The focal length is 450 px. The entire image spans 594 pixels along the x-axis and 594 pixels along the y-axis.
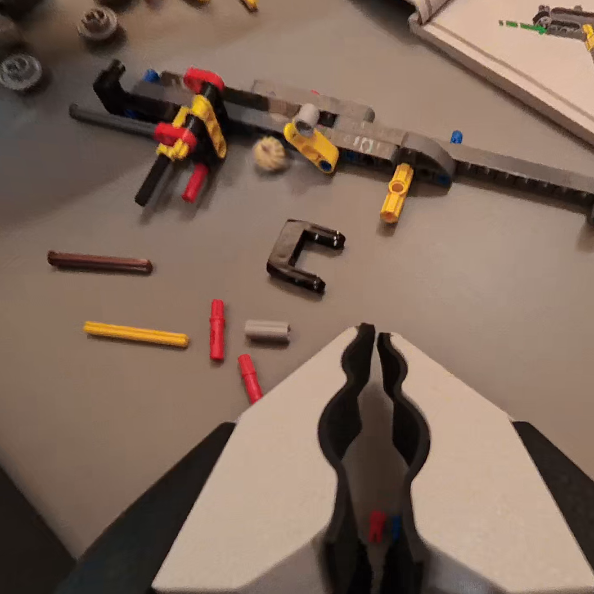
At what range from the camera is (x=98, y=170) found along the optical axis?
227 mm

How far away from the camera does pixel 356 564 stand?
0.137 metres

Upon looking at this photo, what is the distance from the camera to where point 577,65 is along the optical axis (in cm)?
20.2

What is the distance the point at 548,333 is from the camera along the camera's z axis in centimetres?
15.8

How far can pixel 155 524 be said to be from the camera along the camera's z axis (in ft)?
0.239

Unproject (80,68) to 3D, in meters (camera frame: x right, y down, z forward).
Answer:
(-0.093, -0.097, 0.253)

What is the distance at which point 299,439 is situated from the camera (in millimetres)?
88

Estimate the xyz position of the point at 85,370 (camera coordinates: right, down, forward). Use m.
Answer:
(-0.078, 0.031, 0.187)

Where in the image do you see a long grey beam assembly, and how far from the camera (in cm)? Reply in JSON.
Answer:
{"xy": [512, 174], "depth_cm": 18.2}

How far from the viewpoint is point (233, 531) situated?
2.74 inches

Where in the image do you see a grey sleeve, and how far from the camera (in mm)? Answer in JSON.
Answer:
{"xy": [266, 330], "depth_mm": 174}

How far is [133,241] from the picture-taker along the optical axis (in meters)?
0.209
